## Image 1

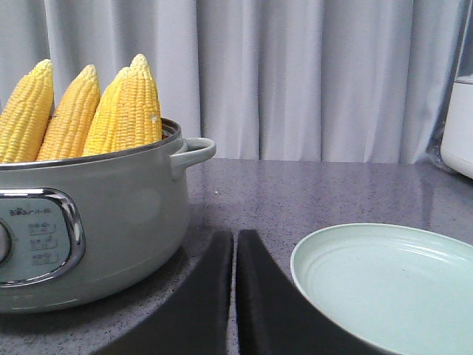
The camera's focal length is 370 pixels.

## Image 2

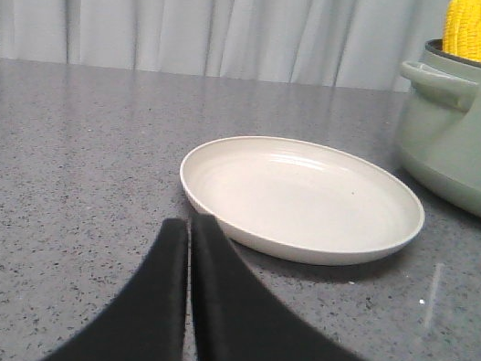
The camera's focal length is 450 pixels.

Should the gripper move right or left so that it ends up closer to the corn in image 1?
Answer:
left
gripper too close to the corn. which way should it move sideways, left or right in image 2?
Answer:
left
